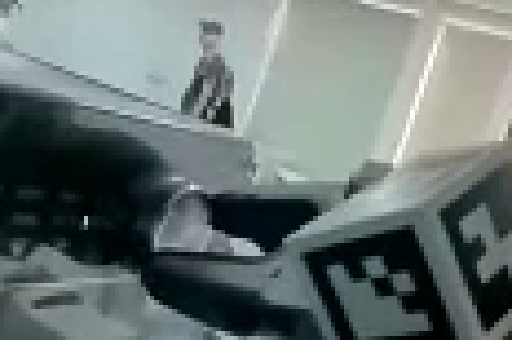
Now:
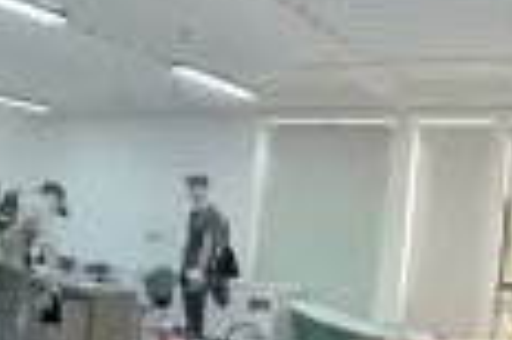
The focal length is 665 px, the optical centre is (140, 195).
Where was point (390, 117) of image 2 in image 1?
[419, 8]
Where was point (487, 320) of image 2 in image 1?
hidden
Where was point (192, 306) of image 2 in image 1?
hidden
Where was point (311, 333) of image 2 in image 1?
hidden
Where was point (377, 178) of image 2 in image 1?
[390, 69]
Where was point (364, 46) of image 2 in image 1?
out of view
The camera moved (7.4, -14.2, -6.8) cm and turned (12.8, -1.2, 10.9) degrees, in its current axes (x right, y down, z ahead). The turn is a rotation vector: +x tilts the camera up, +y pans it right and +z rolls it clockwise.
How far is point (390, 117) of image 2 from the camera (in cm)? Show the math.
Same point in image 1: (419, 8)
Lens distortion: too large to triangulate
Depth by eye ≈ 524.7 cm
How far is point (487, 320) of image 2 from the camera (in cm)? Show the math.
Same point in image 1: hidden, so can't triangulate
Depth by eye ≈ 466.6 cm
